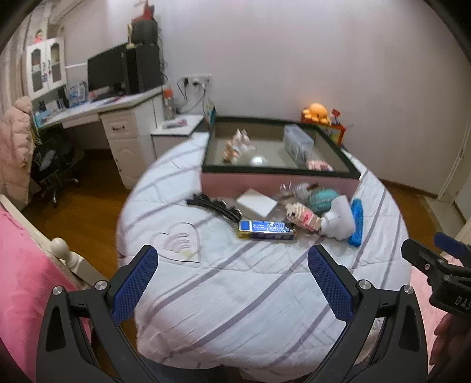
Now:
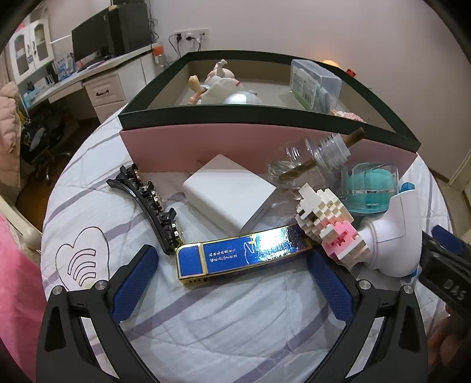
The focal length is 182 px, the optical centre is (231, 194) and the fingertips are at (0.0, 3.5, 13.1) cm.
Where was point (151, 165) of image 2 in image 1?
[214, 193]
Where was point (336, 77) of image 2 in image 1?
[310, 140]
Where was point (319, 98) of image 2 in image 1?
[300, 153]
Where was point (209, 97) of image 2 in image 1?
[242, 158]
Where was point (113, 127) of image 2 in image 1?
[171, 167]
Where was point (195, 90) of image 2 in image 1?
[228, 149]
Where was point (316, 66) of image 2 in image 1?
[300, 131]
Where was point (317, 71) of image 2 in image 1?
[299, 136]
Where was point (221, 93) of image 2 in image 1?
[248, 157]
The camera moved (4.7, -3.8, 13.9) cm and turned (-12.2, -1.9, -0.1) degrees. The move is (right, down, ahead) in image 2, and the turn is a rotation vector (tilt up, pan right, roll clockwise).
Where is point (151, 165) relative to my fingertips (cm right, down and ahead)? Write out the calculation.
In image 1: (214, 193)
Lens distortion: small
With the camera's turn undone = (214, 193) rotated by (12.2, 1.9, 0.1) degrees = (220, 154)
Parallax in x = 220 - 151 = 69 px
Pixels from centre = 220 - 231 = -11 px
Depth = (focal length * move right - pixels from centre * move ahead) / parallax = (182 * 4.7 - (-11) * 13.9) / 69 = (855.4 - (-152.9)) / 69 = 1008.3 / 69 = 14.6 cm
Right of the camera: about -6.9 cm
Down from the camera: about -2.5 cm
Offset = (right, down, depth) - fingertips = (-6.9, -2.5, 14.6) - (0.0, 3.5, 13.1) = (-6.9, -6.0, 1.5) cm
Is that point where the fingertips would close? no
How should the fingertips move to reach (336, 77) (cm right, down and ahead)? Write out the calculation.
In image 1: (310, 140)
Lens distortion: too large to triangulate
Depth by eye: about 15.3 cm
Right of the camera: about 12.3 cm
Down from the camera: about -13.6 cm
Offset = (right, down, depth) - fingertips = (12.3, -13.6, 15.3) - (0.0, 3.5, 13.1) = (12.3, -17.1, 2.2) cm
Is that point where the fingertips would close? no
